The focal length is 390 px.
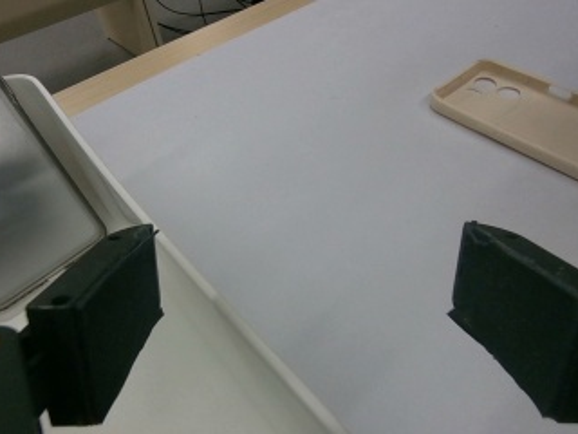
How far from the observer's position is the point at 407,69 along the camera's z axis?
368 millimetres

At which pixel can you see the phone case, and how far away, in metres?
(557,131), 0.296 metres

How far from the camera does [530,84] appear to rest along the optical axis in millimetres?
335

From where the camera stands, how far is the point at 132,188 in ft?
0.924

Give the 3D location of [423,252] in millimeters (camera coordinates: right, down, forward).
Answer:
(79, 21, 234)

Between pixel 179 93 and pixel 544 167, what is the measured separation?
30.5 cm

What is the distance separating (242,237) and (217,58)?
240 mm

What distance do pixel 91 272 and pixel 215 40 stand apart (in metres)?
0.466

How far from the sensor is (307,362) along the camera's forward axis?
19.4cm

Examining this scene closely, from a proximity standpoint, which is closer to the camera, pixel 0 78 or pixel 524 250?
pixel 524 250

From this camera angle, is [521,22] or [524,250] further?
[521,22]

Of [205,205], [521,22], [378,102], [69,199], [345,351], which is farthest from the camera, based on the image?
[521,22]

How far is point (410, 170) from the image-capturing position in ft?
0.918

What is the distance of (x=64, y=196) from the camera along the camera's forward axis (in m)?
0.231

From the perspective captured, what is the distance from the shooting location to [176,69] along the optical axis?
395 mm

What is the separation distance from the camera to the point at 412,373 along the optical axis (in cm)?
18.9

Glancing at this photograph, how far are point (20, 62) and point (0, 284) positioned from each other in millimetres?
2179

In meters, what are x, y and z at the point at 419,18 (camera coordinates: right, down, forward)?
(0.143, -0.217, 0.432)
